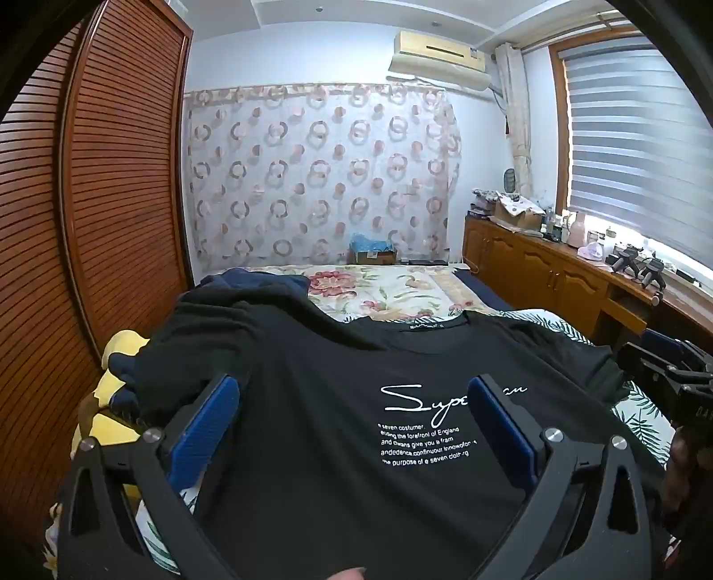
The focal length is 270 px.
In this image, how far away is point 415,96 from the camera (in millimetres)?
1747

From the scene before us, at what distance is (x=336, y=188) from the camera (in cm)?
200.9

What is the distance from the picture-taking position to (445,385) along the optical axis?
0.316 m

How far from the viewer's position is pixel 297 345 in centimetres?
28.0

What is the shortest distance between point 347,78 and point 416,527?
2394 millimetres

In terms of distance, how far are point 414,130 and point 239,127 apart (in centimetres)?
137.3

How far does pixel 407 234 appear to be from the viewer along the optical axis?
2206 millimetres

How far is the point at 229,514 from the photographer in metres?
0.143

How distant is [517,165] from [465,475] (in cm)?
237.6

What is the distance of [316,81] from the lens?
162.1 centimetres

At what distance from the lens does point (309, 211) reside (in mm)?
2041

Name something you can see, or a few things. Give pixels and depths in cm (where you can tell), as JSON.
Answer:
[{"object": "black T-shirt", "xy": [339, 402], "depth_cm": 25.0}, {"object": "slatted wooden wardrobe", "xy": [112, 179]}, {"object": "floral bedspread", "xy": [392, 286], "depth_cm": 133.4}, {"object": "cluttered wooden cabinet", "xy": [557, 268], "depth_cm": 125.4}]

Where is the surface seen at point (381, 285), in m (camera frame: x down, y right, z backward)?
(-0.052, 0.132, -1.346)

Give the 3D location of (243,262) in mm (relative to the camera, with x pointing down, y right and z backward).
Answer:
(-279, -905, -2105)

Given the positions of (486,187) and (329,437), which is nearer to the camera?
(329,437)

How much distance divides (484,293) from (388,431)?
1213 millimetres

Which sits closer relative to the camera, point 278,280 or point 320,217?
point 278,280

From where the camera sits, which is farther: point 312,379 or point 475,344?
point 475,344
